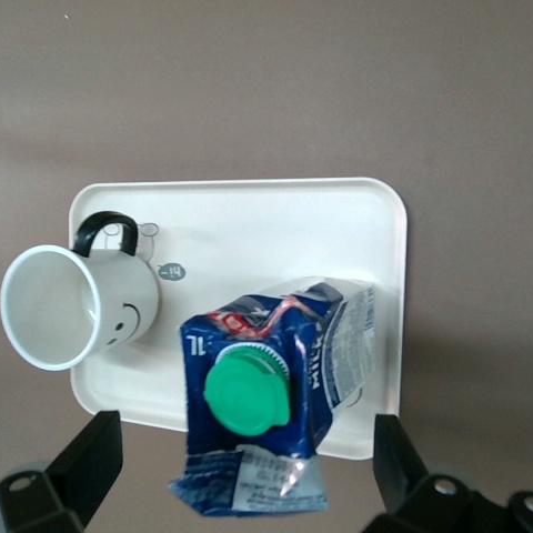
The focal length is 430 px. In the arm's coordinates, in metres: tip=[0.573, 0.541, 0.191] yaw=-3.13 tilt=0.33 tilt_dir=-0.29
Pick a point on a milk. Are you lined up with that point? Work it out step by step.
Milk: at (261, 412)
Going straight down, the gripper lands at: (252, 424)
Gap right in the picture ≈ 0.006 m
Gap up in the picture ≈ 0.007 m
Picture right, in the arm's axes = (cos(yaw), sin(yaw)) = (cos(-3.13), sin(-3.13)) = (-1.000, -0.012)
Picture up, in the arm's axes = (-sin(yaw), cos(yaw)) = (0.012, -1.000)
Move = gap right × picture right + gap up × picture up = 0.006 × (-1.000, -0.012) + 0.007 × (0.012, -1.000) = (-0.006, -0.007) m
Target = tip + move = (0.573, 0.541) + (-0.006, -0.007) = (0.567, 0.534) m
Distance to move = √((-0.006)² + (-0.007)²) = 0.009 m
Lined up (within 0.02 m)? 0.009 < 0.02, so yes
